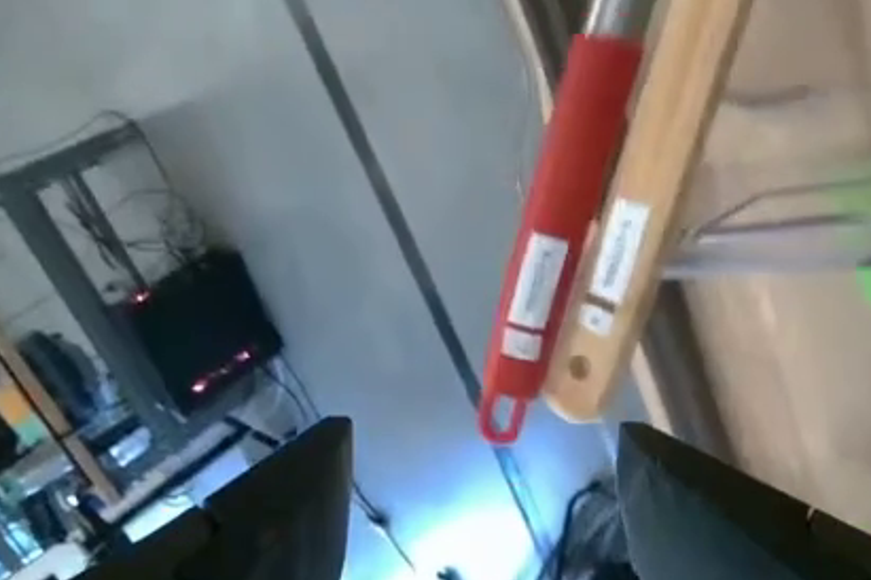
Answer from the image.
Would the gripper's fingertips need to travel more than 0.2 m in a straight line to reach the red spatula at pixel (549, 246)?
No.
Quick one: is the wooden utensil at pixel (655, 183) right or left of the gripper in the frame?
Right.
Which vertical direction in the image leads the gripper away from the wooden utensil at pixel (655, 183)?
Down.
